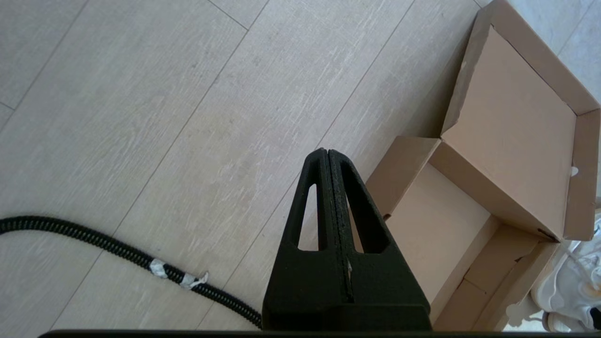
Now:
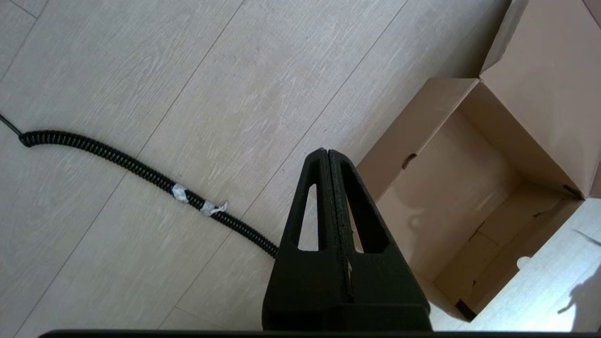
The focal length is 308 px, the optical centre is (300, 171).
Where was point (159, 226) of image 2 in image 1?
[137, 305]
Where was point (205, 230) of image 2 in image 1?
[186, 305]
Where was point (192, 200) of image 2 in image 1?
[171, 275]
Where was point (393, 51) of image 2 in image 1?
[360, 114]
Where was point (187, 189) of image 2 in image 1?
[165, 264]
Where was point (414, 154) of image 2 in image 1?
[388, 213]
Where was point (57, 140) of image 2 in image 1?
[29, 225]
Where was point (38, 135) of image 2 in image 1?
[9, 222]
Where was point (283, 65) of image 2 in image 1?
[256, 135]
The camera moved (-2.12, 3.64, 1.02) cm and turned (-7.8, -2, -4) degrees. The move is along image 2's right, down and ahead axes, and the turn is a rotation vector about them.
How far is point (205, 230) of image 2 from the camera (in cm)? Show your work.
Same point in image 1: (186, 305)
Lens distortion: small
With the camera's turn undone = (186, 305) rotated by (7.8, 2, 4) degrees = (196, 249)
Parallax in y = 249 - 230 = 19 px
Pixels from centre = 249 - 171 = 78 px
Depth = (focal length · move down - pixels from centre · move ahead) / parallax = (308 · 3.64 - 78 · 1.02) / 19 = (1121.12 - 79.56) / 19 = 1041.56 / 19 = 54.8 cm
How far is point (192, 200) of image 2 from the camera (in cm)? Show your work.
Same point in image 1: (171, 275)
Lens distortion: small
With the camera's turn undone = (171, 275) rotated by (7.8, 2, 4) degrees = (182, 221)
Parallax in y = 221 - 200 = 21 px
Pixels from centre = 221 - 171 = 50 px
Depth = (focal length · move down - pixels from centre · move ahead) / parallax = (308 · 3.64 - 50 · 1.02) / 21 = (1121.12 - 51) / 21 = 1070.12 / 21 = 51.0 cm
